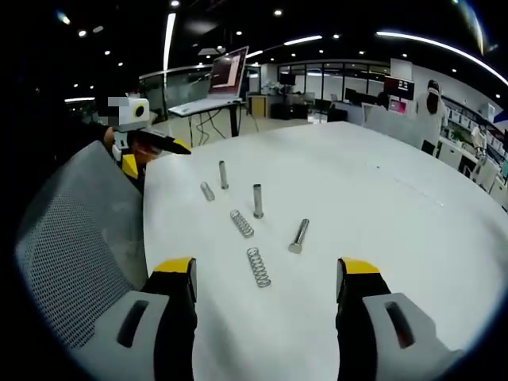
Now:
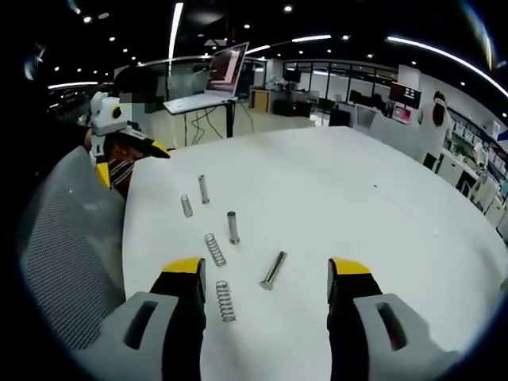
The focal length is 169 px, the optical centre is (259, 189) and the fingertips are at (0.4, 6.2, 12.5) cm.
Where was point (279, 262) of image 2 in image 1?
[304, 227]
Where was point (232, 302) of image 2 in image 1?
[264, 267]
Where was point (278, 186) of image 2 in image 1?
[291, 171]
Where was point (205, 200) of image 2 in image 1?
[225, 186]
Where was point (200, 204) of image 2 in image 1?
[220, 190]
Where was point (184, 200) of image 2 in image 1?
[204, 187]
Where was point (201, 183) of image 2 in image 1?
[221, 168]
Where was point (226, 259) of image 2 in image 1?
[254, 230]
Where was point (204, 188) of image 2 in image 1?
[224, 173]
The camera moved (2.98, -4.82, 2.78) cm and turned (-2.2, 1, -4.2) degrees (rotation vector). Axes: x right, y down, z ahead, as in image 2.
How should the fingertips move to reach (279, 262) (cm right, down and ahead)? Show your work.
Match in image 1: (304, 227)
Lens distortion: too large to triangulate
Depth by eye ~ 21.7 cm
Right of the camera ~ 2.8 cm
Down from the camera ~ 10.2 cm
Offset = (right, down, depth) - fingertips = (2.8, 10.2, 21.7) - (0.4, 6.2, 12.5) = (2.4, 4.0, 9.2) cm
Between the fingers? no
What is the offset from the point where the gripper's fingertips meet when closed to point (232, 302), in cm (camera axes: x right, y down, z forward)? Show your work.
Match in image 1: (264, 267)
Lens distortion: too large to triangulate
Depth by eye ~ 17.0 cm
Right of the camera ~ -3.4 cm
Down from the camera ~ 13.9 cm
Offset = (right, down, depth) - fingertips = (-3.4, 13.9, 17.0) - (0.4, 6.2, 12.5) = (-3.8, 7.7, 4.5) cm
Between the fingers? no
